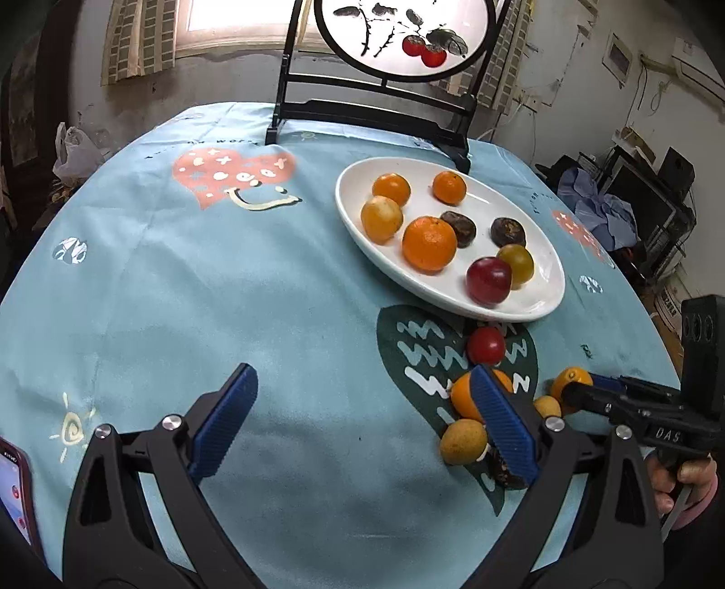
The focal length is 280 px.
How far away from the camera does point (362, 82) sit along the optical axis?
38.1 cm

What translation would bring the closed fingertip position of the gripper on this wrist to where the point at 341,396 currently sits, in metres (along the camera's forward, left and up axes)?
(0.023, 0.012, -0.029)

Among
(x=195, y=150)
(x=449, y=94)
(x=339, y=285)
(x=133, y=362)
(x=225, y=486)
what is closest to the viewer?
(x=225, y=486)

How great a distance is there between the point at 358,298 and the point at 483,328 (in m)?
0.094

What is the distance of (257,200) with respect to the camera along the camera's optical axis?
0.254 meters

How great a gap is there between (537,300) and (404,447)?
18.4 centimetres

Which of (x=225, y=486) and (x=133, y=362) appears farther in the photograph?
(x=133, y=362)

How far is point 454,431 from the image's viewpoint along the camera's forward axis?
135 mm

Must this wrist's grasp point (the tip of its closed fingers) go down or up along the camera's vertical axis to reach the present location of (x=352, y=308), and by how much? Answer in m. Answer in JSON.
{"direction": "up", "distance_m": 0.020}

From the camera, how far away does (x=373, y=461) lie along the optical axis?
130 mm

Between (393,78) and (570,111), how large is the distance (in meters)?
1.274

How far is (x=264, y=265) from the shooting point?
0.204 meters

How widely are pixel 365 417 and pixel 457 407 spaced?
57 mm

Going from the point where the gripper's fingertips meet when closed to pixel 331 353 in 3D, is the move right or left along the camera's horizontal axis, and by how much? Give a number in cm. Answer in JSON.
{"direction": "left", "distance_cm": 2.0}

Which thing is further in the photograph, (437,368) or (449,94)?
(449,94)

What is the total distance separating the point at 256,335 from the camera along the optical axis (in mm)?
165

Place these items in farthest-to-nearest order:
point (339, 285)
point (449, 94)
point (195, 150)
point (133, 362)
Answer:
point (449, 94)
point (195, 150)
point (339, 285)
point (133, 362)

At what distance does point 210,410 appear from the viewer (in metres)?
0.075

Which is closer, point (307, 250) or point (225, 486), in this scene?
point (225, 486)

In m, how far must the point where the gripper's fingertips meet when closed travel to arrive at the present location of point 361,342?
0.051

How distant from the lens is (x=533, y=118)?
98.1 cm

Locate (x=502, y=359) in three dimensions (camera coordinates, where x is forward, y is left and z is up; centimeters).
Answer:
(19.7, -11.2, -5.8)

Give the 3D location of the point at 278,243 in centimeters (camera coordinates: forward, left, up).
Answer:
(22.2, 7.0, 3.6)

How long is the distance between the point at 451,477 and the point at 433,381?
6.4cm

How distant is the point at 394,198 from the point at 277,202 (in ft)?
0.392

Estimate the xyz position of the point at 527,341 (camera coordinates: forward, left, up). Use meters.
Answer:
(0.214, -0.147, -0.048)

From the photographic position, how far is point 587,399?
131 millimetres
